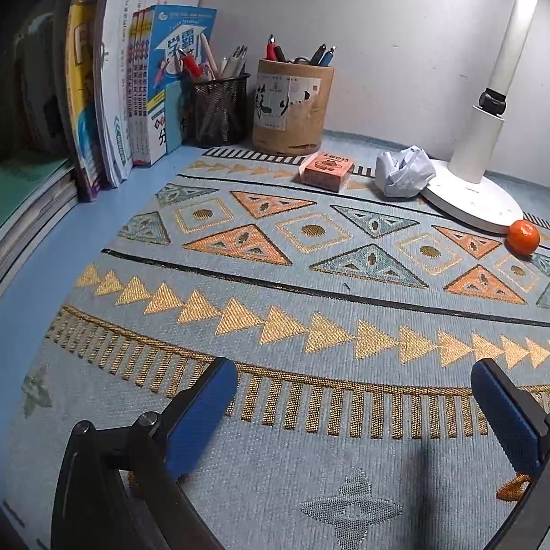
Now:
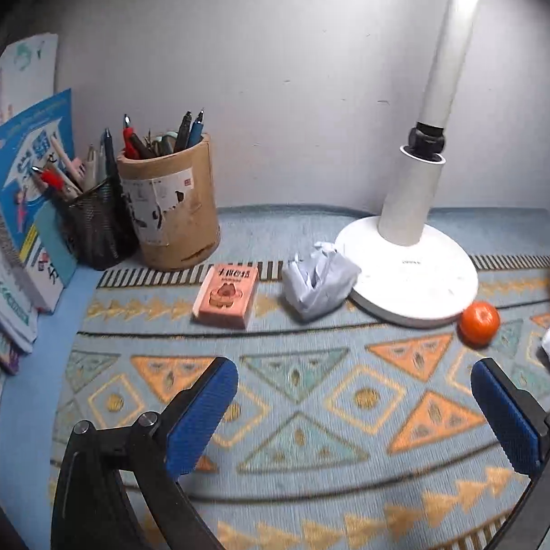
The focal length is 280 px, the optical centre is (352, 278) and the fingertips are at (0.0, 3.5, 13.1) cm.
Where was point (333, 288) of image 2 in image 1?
[414, 175]
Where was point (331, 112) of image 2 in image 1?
[423, 75]
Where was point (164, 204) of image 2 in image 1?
[293, 97]
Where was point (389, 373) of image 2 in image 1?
[449, 244]
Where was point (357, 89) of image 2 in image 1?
[444, 63]
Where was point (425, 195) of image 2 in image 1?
[488, 141]
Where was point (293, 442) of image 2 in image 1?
[366, 260]
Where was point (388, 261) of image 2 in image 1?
[454, 184]
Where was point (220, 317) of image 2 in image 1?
[322, 174]
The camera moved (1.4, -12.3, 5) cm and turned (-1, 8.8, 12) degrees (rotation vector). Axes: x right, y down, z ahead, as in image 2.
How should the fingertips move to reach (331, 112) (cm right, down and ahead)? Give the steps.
In image 1: (423, 75)
Lens distortion: too large to triangulate
Estimated depth ~ 25.9 cm
Right of the camera ~ -2.3 cm
Down from the camera ~ -17.7 cm
From the fingertips = (right, down, depth) - fingertips = (-2.3, -17.7, 25.9) - (0.0, 3.5, 13.1) = (-2.3, -21.2, 12.8) cm
Is that point where the fingertips would close? no
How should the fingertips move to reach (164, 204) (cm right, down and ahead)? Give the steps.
In image 1: (293, 97)
Lens distortion: too large to triangulate
Estimated depth ~ 19.5 cm
Right of the camera ~ -16.1 cm
Down from the camera ~ -6.4 cm
From the fingertips = (right, down, depth) - fingertips = (-16.1, -6.4, 19.5) - (0.0, 3.5, 13.1) = (-16.1, -9.9, 6.4) cm
Is that point where the fingertips would close? no
